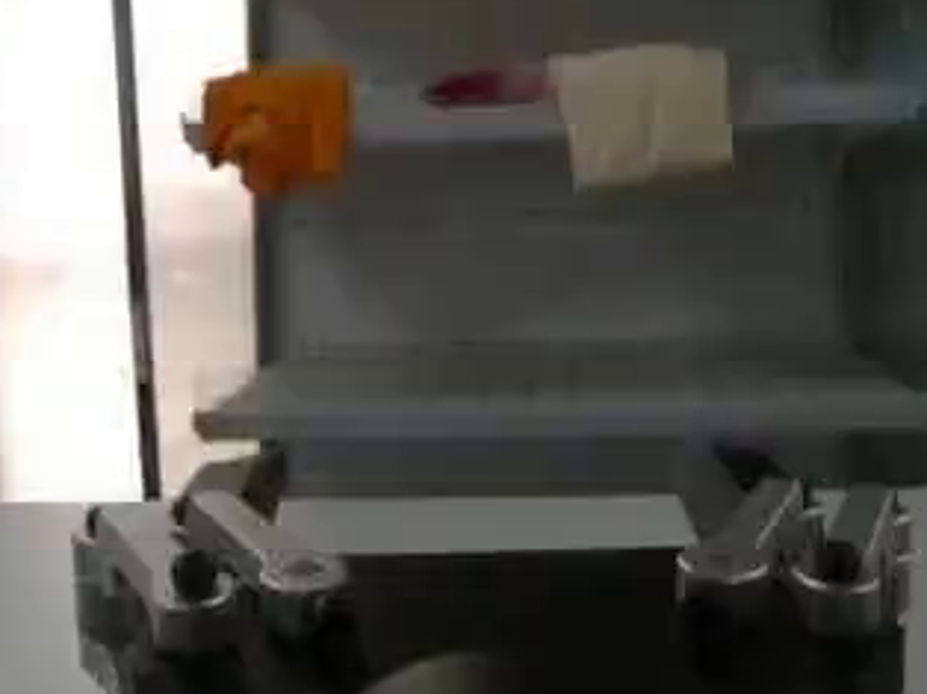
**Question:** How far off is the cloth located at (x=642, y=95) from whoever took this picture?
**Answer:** Its depth is about 114.5 centimetres.

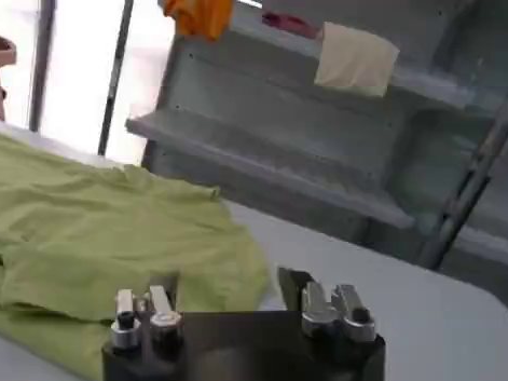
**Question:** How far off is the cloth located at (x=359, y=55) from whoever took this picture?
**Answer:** Its depth is about 92.5 centimetres.

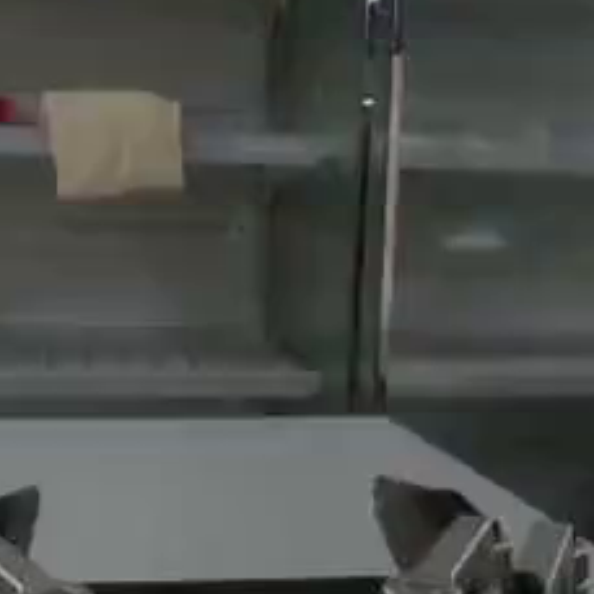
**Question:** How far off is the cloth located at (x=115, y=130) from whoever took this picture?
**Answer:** Its depth is about 126.6 centimetres.

